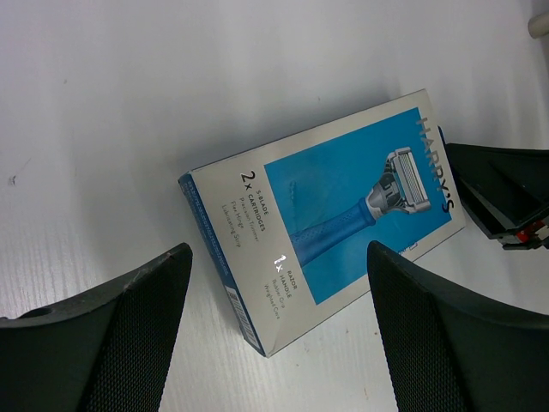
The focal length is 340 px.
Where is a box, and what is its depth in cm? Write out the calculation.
Location: (290, 210)
Edge pixels: (301, 132), (360, 296)
Size in the image = sqrt((360 - 301)**2 + (296 - 132)**2) = 174 px
Actual size ~ 11.0 cm
Depth = focal length * actual size / size in the image = 340 * 11.0 / 174 = 21.5 cm
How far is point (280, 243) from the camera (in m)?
0.19
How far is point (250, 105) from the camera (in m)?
0.23
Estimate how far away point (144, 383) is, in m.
0.10
